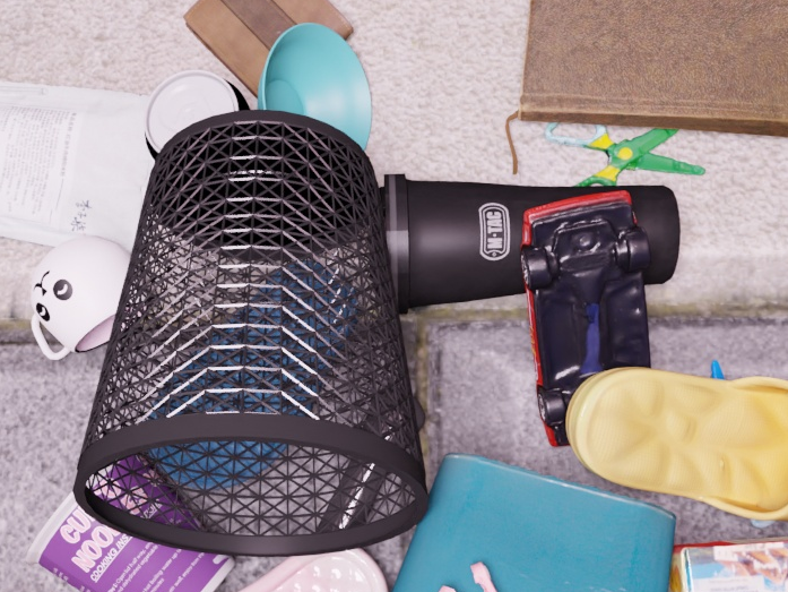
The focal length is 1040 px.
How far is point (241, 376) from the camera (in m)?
0.785
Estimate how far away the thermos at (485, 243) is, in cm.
77.5
